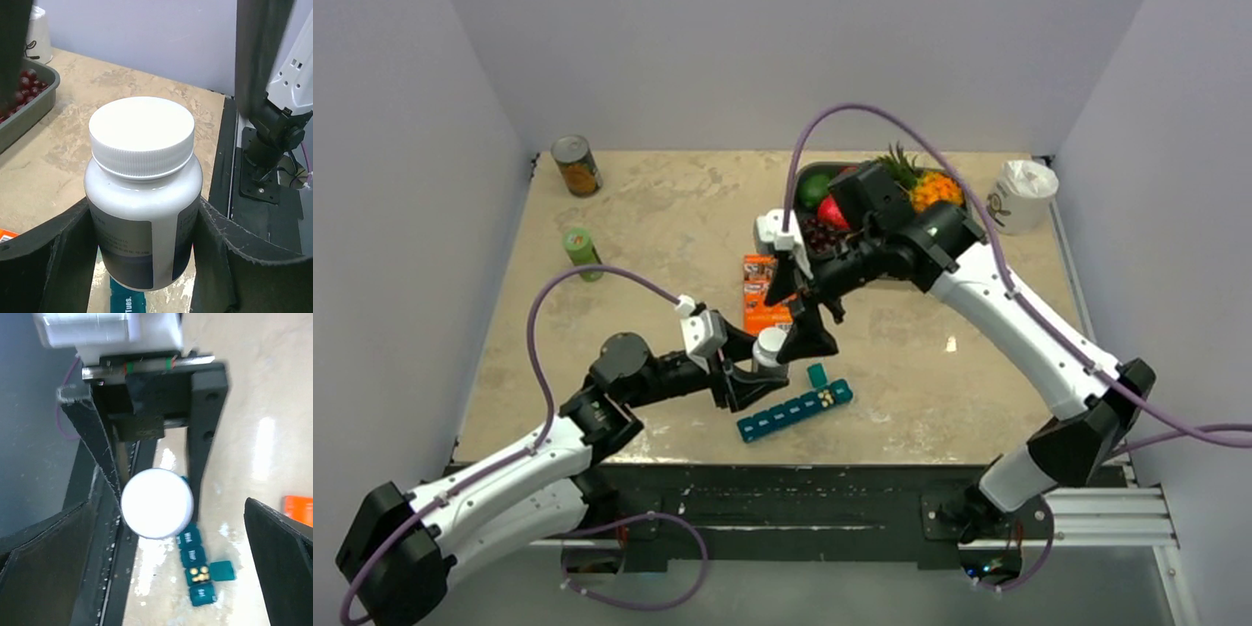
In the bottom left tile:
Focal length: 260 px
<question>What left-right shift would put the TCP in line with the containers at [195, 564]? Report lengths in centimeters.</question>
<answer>3.9 centimeters right to line up with the containers at [195, 564].</answer>
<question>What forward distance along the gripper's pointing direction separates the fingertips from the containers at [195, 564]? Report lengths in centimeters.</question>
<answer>About 6.4 centimeters, forward only.</answer>
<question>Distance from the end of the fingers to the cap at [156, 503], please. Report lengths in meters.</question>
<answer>approx 0.009 meters</answer>
